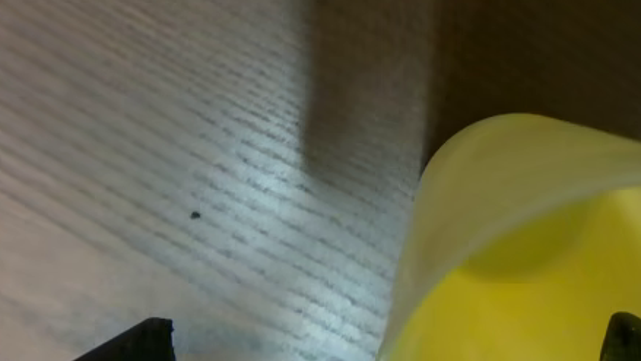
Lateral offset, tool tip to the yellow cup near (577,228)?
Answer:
6.3 cm to the right, roughly.
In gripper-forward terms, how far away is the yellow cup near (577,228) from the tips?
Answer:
Looks like 5.5 cm.
